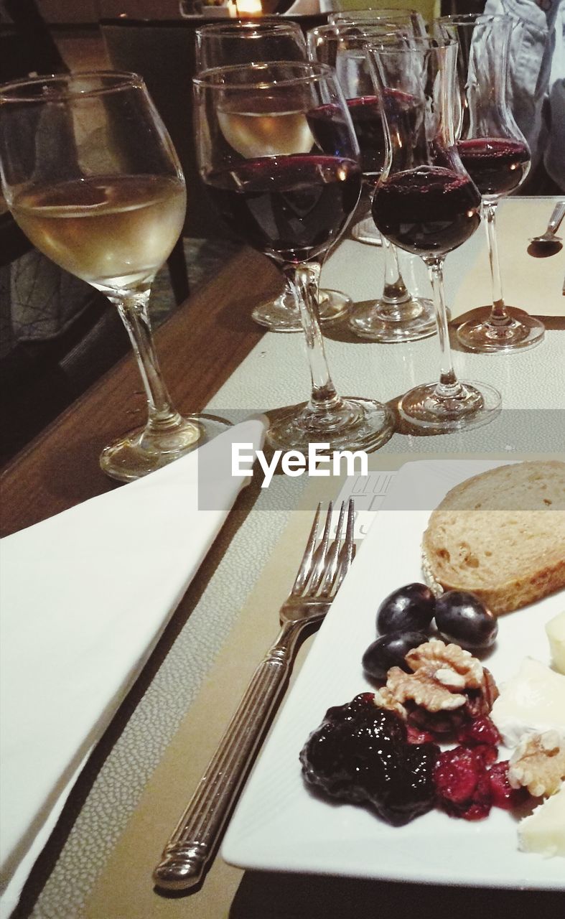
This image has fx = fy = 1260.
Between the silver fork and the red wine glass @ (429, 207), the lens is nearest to the silver fork.
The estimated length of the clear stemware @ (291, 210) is 18.5 cm.
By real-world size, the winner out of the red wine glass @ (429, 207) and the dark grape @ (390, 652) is the red wine glass.
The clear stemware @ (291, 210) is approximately 6.2 cm in width.
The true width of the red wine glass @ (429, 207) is 4.9 cm.
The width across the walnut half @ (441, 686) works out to 2.9 cm.
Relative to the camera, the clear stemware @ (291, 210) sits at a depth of 58.6 cm.
